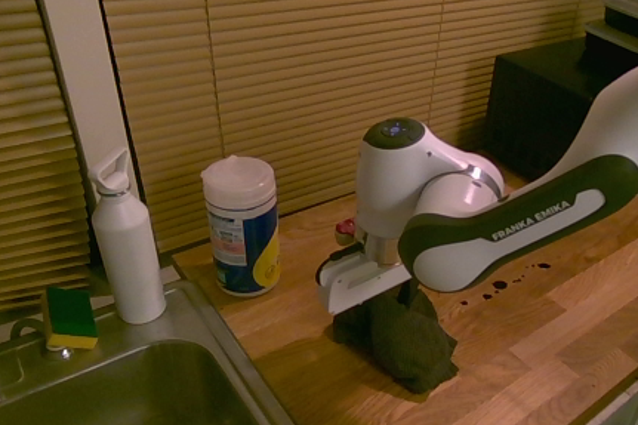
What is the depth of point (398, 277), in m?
0.822
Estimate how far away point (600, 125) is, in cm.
55.6
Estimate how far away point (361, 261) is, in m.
0.757
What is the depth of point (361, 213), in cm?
73.2
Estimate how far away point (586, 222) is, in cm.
56.7
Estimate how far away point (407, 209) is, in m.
0.699
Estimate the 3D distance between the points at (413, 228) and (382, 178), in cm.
8.1
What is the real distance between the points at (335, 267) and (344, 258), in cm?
1.6
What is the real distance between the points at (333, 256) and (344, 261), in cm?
2.1
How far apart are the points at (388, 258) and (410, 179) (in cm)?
12.6
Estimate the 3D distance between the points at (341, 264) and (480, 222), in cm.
23.3
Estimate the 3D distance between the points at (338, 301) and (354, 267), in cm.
5.6
